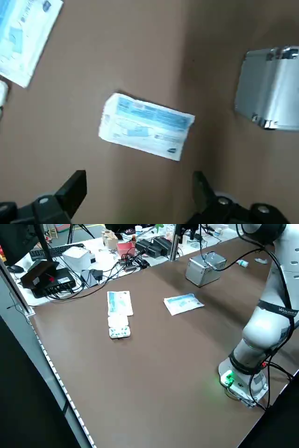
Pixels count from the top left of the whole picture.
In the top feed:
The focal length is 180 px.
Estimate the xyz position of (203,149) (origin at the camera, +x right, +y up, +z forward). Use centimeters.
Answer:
(15.6, -10.2, 53.2)

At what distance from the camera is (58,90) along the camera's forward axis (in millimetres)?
494

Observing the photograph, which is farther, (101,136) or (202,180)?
(101,136)

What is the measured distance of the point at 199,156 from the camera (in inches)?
21.20

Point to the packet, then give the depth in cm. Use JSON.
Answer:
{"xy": [146, 125], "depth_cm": 50.0}

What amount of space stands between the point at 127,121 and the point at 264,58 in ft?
1.144

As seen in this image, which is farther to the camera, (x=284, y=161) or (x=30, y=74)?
(x=284, y=161)

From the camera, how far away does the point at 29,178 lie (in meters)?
0.571

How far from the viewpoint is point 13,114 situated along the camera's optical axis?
1.691 feet

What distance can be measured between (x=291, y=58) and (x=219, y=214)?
0.348 m

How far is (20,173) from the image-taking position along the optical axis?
568mm

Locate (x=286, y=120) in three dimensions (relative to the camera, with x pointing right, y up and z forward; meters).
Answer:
(0.259, -0.011, 0.342)

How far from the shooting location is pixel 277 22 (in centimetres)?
43.8

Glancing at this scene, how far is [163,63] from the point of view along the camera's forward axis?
469 millimetres

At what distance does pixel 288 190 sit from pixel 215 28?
1.773ft

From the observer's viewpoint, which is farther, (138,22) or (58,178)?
(58,178)

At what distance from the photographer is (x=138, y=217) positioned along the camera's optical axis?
0.604 m

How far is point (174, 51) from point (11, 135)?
52.7cm
